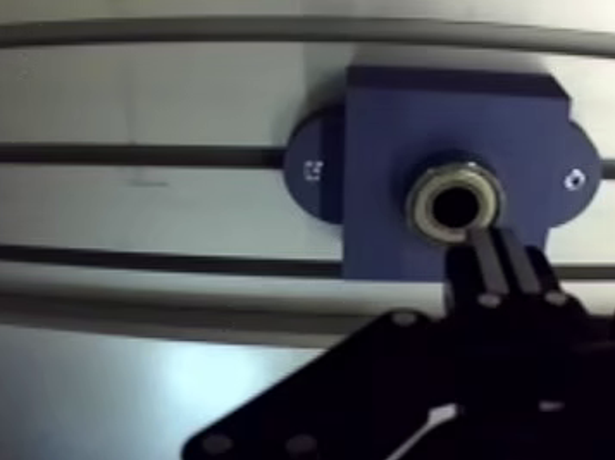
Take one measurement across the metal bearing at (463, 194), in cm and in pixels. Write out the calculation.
True size ≈ 3.2 cm
Opposite edges: (412, 225), (495, 176)
Size in pixels = √((495 − 412)² + (225 − 176)²) = 96 px
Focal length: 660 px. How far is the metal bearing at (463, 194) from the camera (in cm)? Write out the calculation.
Distance = focal length × true size ÷ size in pixels = 660 × 3.2 ÷ 96 = 22.0 cm
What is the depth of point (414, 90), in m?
0.210
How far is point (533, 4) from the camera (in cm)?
21.9
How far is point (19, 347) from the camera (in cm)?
27.6
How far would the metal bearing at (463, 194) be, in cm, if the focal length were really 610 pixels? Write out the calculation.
Distance = focal length × true size ÷ size in pixels = 610 × 3.2 ÷ 96 = 20.3 cm
